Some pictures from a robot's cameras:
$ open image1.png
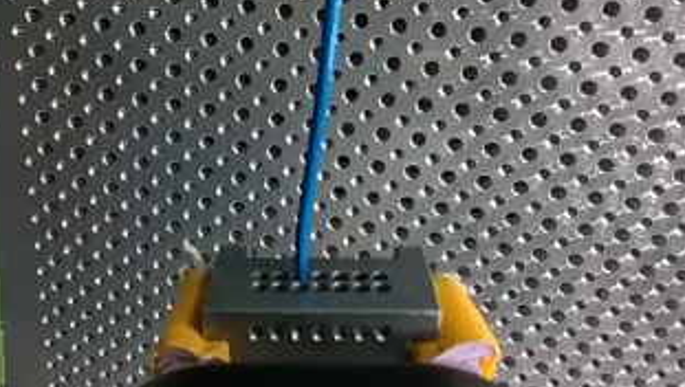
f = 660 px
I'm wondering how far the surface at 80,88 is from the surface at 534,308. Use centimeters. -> 29.9 cm.
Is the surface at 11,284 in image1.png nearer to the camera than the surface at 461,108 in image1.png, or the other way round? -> The surface at 461,108 in image1.png.
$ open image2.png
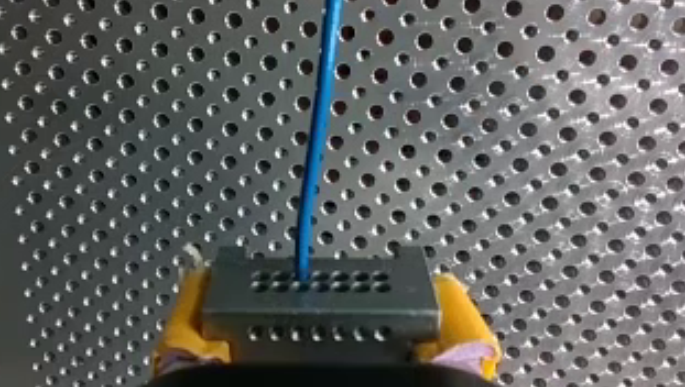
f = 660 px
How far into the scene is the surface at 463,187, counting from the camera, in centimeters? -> 37.2 cm.
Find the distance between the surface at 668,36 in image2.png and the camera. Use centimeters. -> 33.2 cm.
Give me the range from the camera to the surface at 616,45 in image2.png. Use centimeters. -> 33.7 cm.
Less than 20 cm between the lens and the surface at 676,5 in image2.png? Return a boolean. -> False
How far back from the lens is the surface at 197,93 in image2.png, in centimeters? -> 36.9 cm.
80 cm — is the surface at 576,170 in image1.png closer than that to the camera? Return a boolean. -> True
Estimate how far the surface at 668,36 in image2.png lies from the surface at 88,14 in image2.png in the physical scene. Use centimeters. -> 29.6 cm.
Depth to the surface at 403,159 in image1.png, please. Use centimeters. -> 37.7 cm.
